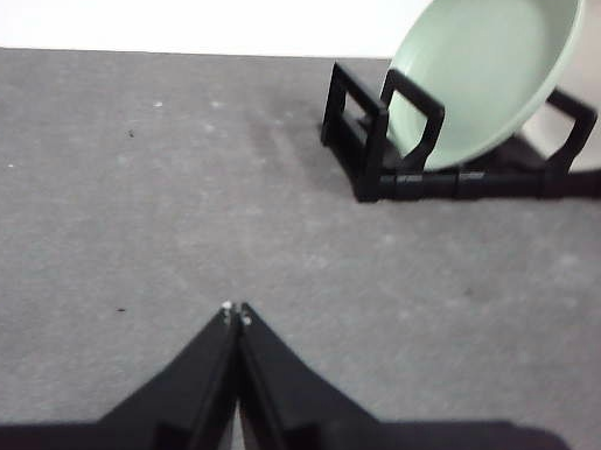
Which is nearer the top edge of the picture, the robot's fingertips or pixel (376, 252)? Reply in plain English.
Pixel (376, 252) is nearer the top of the picture than the robot's fingertips.

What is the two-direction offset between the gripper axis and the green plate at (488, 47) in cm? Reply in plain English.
Depth aside, aligning with the green plate at (488, 47) needs a move of 21.3 cm right and 4.7 cm up.

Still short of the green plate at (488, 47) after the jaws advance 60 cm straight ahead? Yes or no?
No

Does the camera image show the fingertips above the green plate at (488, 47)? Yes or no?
No.

